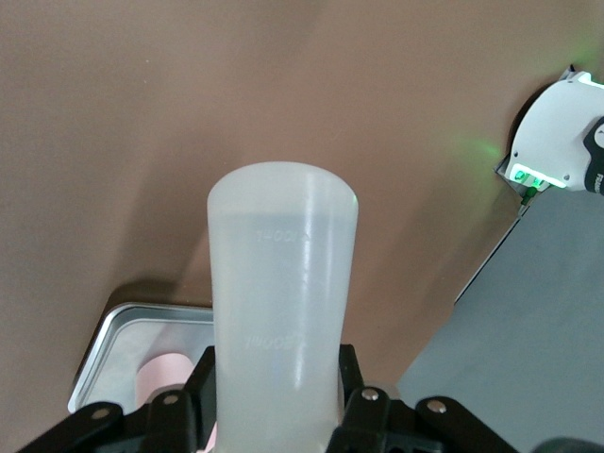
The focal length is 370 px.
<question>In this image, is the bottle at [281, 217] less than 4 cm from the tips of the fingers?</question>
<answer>no</answer>
